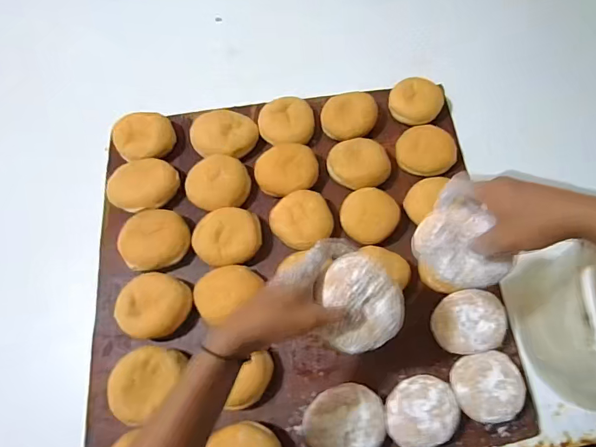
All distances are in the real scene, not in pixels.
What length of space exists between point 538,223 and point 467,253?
3.31 inches

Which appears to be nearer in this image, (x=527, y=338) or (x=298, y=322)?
(x=298, y=322)

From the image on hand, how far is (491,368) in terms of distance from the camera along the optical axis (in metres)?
0.478

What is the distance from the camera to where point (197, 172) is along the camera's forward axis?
0.637m

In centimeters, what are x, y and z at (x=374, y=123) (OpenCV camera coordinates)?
(13.1, -16.6, 65.6)

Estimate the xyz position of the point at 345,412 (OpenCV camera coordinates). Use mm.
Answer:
(61, 230, 491)

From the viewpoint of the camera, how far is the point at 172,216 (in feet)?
2.064

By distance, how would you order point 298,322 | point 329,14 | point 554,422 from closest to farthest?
1. point 298,322
2. point 554,422
3. point 329,14

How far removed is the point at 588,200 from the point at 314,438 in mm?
409

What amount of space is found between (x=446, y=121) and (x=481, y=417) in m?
0.457

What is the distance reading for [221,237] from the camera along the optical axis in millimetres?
603

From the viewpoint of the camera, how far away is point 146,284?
1.939 feet

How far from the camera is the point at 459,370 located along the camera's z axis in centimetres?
50.1

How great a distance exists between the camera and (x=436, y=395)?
48.0 cm

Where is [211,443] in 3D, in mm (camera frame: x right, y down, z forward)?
(-93, 253, 494)

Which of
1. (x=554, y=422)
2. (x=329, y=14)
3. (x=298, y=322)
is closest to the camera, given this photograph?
(x=298, y=322)

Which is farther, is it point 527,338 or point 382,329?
point 527,338

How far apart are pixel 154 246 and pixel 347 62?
0.746 meters

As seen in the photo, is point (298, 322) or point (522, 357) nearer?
point (298, 322)

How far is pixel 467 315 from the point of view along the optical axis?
504 mm

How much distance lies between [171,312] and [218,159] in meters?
0.227

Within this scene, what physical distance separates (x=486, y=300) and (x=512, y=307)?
6.4 cm

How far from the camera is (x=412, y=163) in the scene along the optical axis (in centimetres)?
62.1
